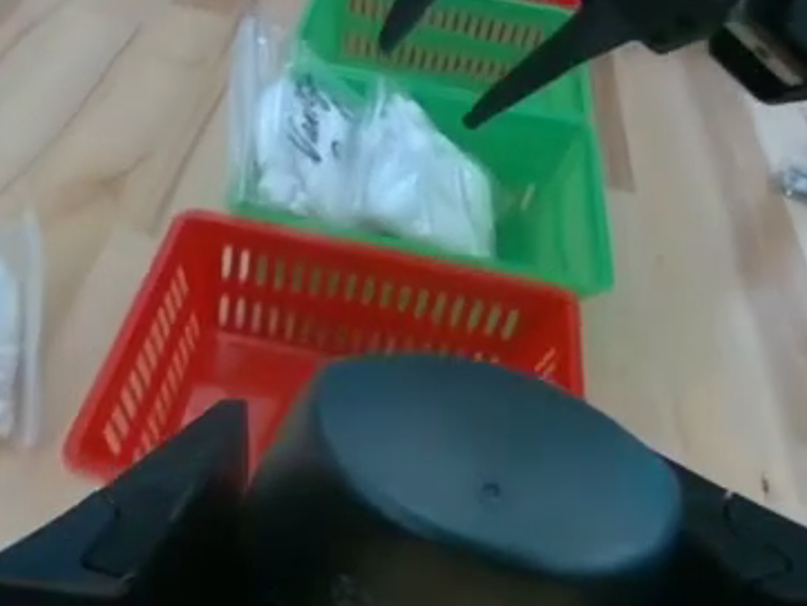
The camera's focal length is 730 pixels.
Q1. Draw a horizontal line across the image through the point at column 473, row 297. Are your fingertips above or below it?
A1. In the image, the fingertips are below the point at column 473, row 297.

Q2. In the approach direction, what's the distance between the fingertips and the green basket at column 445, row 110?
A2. 0.264 meters along the approach axis.

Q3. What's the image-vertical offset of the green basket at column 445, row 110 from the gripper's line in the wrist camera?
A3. Move 0.025 meters up.

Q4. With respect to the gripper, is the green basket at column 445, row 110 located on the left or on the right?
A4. Right, judging by the image.

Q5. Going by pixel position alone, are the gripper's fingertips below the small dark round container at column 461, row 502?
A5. No.

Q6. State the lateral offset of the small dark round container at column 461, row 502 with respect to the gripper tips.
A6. My estimate is 0.002 meters right.

